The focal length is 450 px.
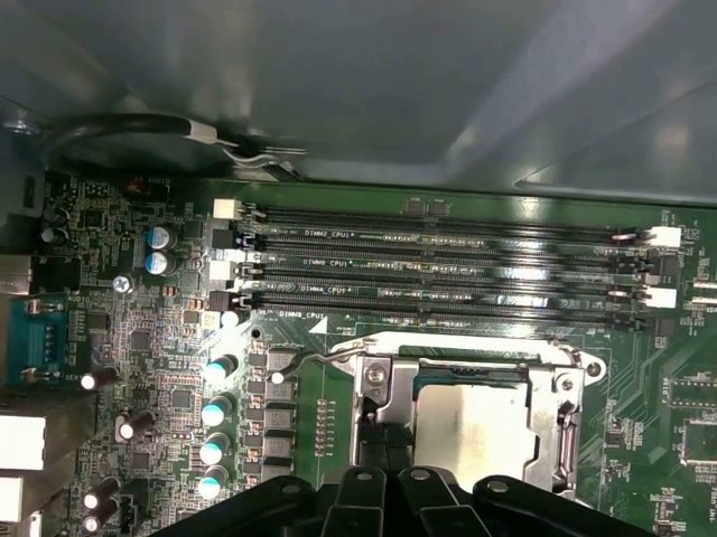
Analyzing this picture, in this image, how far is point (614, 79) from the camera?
0.237 feet

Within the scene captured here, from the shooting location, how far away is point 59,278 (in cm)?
15.4

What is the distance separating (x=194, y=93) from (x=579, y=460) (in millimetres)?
179

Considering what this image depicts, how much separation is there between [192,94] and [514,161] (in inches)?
3.43

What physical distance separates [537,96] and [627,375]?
130 mm

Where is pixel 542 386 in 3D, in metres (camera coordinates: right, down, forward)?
(0.067, 0.040, 0.159)

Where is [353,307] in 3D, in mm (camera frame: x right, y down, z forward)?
(-1, 12, 164)

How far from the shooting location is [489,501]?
103 millimetres

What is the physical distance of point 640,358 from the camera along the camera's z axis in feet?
0.548

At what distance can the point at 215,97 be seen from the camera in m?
0.100

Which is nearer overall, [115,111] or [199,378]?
[115,111]

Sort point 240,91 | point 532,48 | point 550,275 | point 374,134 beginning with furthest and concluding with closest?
1. point 550,275
2. point 374,134
3. point 240,91
4. point 532,48

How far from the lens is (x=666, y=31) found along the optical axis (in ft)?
0.190

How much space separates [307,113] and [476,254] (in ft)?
0.279

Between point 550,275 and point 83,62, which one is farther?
point 550,275

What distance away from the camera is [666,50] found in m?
0.062

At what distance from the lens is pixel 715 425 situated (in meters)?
0.168

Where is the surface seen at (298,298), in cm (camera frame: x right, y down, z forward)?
(-2.1, 0.9, 16.4)

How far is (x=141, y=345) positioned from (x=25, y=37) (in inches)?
4.45

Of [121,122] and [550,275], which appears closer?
[121,122]

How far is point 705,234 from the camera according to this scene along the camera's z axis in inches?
6.54

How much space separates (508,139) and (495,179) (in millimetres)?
42

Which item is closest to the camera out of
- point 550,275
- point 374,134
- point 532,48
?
point 532,48
